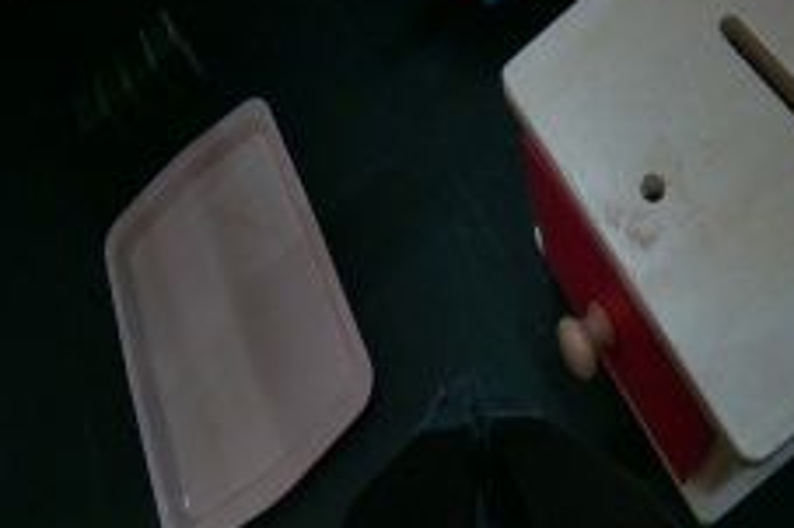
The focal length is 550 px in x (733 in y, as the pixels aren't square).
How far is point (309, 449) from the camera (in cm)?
30.4
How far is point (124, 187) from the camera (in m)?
0.422
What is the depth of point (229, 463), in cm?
32.1
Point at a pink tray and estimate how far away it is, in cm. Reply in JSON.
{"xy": [246, 358], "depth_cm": 33.9}
